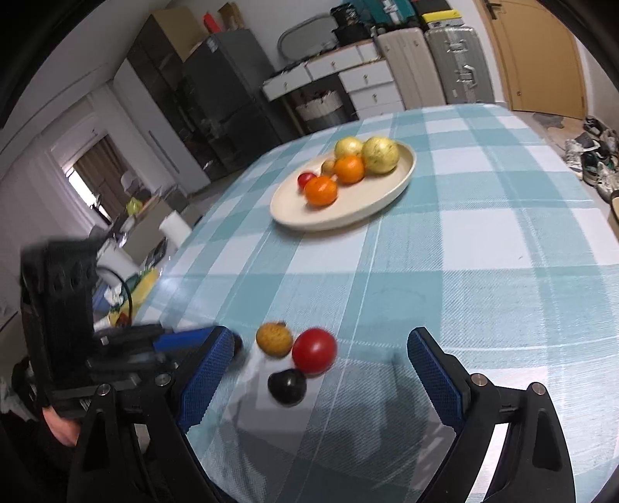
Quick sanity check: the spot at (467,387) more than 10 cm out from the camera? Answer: no
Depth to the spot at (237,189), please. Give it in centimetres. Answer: 51.8 cm
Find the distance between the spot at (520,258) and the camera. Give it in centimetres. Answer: 13.0 cm
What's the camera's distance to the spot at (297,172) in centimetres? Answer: 33.7 cm
